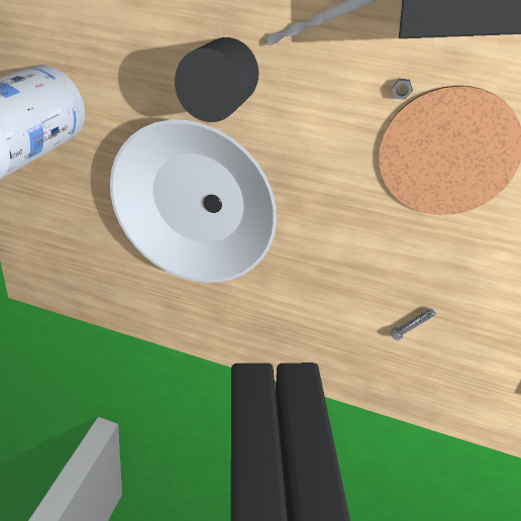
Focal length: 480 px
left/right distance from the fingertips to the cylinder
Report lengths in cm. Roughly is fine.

Estimate: 2 centimetres left.

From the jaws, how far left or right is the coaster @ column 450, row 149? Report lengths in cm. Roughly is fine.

15 centimetres right, more or less.

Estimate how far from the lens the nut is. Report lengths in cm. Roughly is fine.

I'd estimate 35 centimetres.

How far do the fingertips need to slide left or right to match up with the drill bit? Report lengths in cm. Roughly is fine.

Around 5 centimetres right.

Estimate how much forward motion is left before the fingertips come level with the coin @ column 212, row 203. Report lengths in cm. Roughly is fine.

Approximately 32 centimetres.

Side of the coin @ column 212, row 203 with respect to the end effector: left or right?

From what I can see, left.

